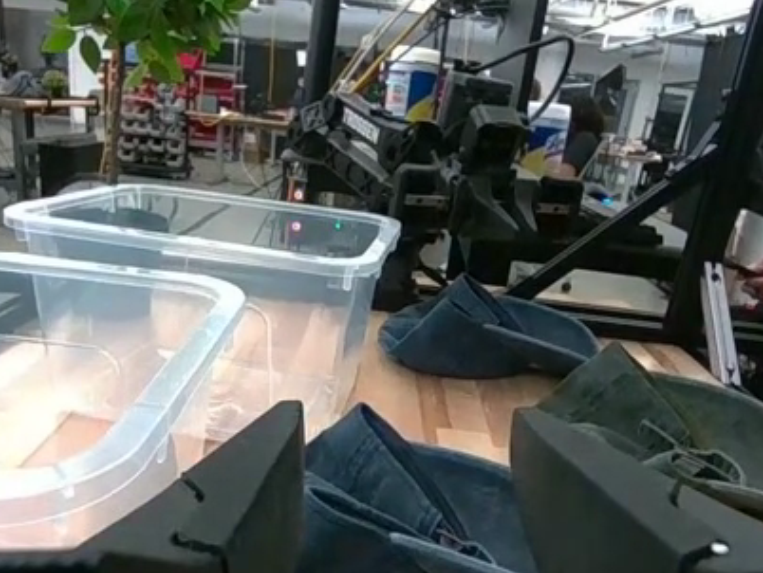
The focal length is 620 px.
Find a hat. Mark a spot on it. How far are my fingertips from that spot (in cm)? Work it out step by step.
Where the fingertips would meet: at (417, 431), depth ≈ 11.0 cm
Hat: at (475, 334), depth ≈ 53.9 cm
Forward = object depth - fingertip depth = 53.9 - 11.0 = 42.9 cm
Right of the fingertips ≈ 9.1 cm
Down from the fingertips ≈ -0.9 cm
Straight-line distance = sqrt(forward^2 + right^2 + down^2) = sqrt(42.9^2 + 9.1^2 + (-0.9)^2) = 43.9 cm
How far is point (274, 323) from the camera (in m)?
0.41
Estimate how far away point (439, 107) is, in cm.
55.0
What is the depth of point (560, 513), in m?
0.09
